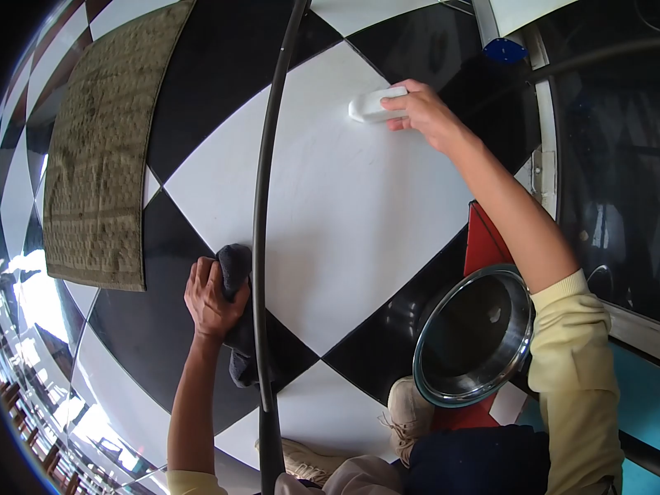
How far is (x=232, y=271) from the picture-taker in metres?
0.338

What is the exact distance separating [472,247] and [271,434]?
45.1 centimetres

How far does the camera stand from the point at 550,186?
0.379m

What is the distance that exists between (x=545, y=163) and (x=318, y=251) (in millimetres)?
524

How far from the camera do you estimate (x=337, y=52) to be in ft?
1.126

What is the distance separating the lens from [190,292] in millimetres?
331

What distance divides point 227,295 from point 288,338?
132 mm

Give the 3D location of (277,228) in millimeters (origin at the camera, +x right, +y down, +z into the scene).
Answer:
(-81, -28, 383)

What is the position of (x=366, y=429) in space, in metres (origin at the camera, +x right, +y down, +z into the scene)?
(0.064, 0.384, 0.432)

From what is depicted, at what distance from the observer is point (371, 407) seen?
0.431m

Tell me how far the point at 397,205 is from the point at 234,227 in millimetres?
259

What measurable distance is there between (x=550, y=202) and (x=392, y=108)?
406mm

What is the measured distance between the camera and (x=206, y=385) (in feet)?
0.944

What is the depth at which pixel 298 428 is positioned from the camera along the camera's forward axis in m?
0.432

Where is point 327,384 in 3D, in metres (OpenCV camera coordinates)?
(-0.010, 0.253, 0.422)

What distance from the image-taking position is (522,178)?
403mm

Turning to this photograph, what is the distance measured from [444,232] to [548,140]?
1.164 feet

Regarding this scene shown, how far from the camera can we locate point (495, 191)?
221 mm
